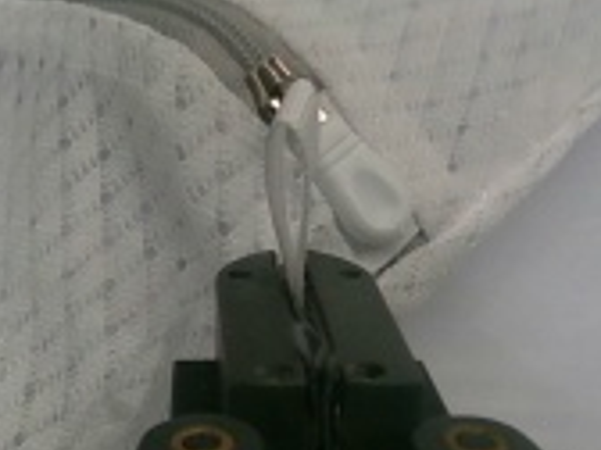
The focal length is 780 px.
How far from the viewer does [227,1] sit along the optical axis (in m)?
0.155

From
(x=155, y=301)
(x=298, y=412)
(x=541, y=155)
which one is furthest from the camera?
(x=541, y=155)

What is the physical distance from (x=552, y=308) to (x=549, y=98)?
4.3 centimetres

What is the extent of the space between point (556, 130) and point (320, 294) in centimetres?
8.5

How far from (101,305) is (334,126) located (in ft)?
0.164

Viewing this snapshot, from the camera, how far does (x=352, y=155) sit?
129mm

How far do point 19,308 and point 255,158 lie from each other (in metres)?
0.049

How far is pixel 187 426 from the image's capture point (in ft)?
0.242

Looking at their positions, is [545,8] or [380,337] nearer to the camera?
[380,337]

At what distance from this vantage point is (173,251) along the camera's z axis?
0.134 m

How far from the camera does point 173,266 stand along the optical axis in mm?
133

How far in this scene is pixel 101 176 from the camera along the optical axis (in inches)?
5.63

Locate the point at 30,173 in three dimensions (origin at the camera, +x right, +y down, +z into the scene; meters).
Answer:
(-0.053, -0.010, 0.148)

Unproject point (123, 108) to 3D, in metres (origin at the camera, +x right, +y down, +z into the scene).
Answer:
(-0.033, -0.022, 0.145)

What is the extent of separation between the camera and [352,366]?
0.080 metres

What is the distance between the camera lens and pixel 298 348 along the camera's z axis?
0.087 metres

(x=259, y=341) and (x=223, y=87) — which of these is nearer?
(x=259, y=341)
